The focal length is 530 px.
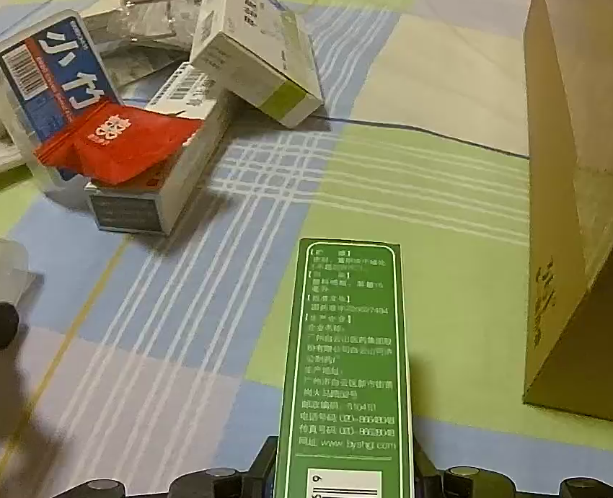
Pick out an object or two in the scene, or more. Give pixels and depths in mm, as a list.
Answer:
- green box (346, 388): 107 mm
- checked tablecloth (269, 179): 263 mm

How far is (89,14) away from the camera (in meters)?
0.44

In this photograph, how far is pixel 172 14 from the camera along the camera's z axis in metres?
0.31

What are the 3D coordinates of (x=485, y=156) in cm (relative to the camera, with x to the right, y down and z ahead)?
(9.6, -5.2, 27.8)

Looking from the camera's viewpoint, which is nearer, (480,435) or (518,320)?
(480,435)

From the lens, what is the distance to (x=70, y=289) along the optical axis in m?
0.22

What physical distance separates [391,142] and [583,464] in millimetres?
189

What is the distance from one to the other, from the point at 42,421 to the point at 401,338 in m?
0.14

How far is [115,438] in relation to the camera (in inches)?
6.66

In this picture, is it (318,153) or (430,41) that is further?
(430,41)

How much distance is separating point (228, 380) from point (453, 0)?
1.334 ft

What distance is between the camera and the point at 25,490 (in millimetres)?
154

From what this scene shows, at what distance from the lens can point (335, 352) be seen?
0.11m

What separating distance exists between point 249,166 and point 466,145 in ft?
0.38

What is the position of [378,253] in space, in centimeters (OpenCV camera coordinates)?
(1.8, 0.1, 13.4)

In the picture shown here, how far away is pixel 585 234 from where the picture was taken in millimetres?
144

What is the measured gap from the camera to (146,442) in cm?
16.8
